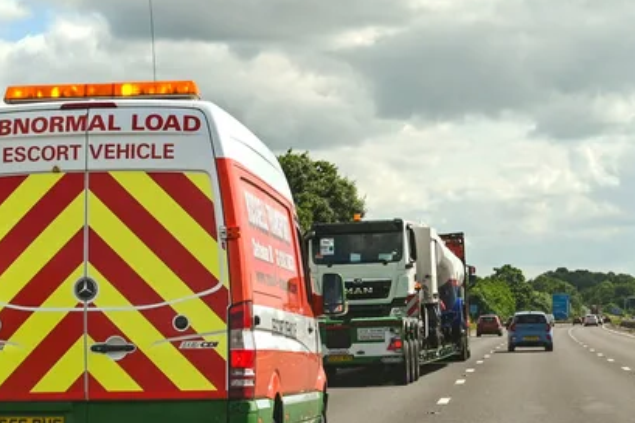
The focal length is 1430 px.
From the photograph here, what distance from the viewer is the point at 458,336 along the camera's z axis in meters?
38.1

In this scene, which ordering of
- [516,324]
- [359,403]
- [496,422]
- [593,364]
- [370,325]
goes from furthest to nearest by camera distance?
[516,324] → [593,364] → [370,325] → [359,403] → [496,422]

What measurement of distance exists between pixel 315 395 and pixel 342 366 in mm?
16724

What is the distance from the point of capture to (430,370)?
34320 millimetres

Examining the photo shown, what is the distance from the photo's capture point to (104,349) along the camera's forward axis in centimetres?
807

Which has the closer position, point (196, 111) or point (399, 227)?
point (196, 111)

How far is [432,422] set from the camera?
17155 mm

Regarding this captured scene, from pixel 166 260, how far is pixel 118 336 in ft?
1.66

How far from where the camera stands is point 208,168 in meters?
8.27

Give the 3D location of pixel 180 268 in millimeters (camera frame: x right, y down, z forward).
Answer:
(-774, 321, 8115)

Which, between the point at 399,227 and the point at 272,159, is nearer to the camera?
the point at 272,159

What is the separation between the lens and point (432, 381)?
28.0 m

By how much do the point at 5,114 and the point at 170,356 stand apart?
1.78 metres

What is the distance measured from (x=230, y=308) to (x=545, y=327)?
152ft

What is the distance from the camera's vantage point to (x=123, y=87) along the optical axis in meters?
8.88

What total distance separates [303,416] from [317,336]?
4.08 feet

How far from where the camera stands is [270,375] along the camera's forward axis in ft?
28.2

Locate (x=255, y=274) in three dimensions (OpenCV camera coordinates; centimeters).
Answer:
(-36, 37, 837)

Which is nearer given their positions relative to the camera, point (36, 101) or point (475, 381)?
point (36, 101)

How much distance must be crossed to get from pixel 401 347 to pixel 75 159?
62.4ft

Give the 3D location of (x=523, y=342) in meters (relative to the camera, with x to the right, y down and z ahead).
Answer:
(7.60, 4.83, 52.99)

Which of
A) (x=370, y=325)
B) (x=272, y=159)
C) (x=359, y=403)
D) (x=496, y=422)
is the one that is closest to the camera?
(x=272, y=159)

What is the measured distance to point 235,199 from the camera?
823 centimetres
